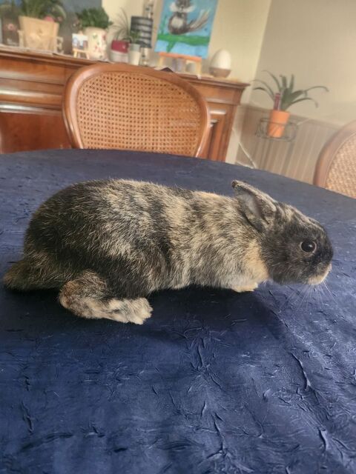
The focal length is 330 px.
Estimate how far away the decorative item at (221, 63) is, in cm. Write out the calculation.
Endpoints: (221, 49), (220, 78)
True size ≈ 16.5 cm
Apparent size = sqrt((221 - 220)^2 + (78 - 49)^2) = 29 px
Distance from the camera = focal length * true size / apparent size = 330 * 16.5 / 29 = 187.8 cm
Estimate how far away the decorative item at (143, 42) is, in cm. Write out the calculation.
Endpoints: (143, 16), (139, 62)
True size ≈ 24.4 cm
Apparent size = sqrt((143 - 139)^2 + (62 - 16)^2) = 46 px
Distance from the camera = focal length * true size / apparent size = 330 * 24.4 / 46 = 175.0 cm
